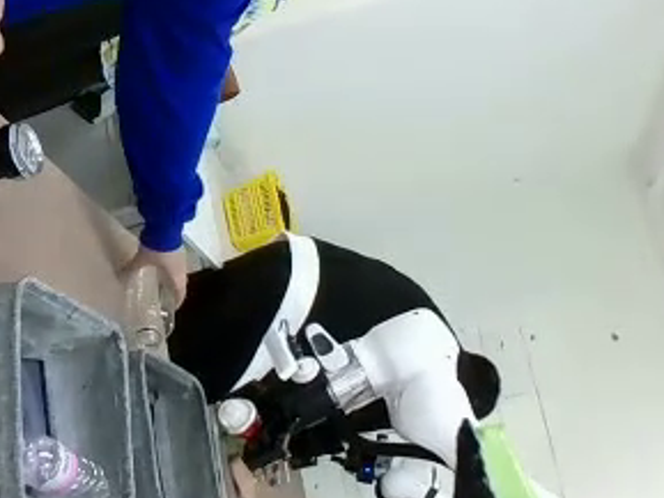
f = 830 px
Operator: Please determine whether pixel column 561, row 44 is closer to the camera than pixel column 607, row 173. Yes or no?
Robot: Yes
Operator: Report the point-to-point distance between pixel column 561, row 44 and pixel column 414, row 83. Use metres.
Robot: They're about 0.54m apart.
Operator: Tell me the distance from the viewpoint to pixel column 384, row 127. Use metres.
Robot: Its depth is about 3.07m.
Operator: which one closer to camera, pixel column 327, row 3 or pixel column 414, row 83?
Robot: Pixel column 327, row 3 is in front.
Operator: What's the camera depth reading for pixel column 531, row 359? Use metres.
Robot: Around 3.67m.
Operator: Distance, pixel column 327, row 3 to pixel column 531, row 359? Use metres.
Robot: About 1.99m, straight-line.
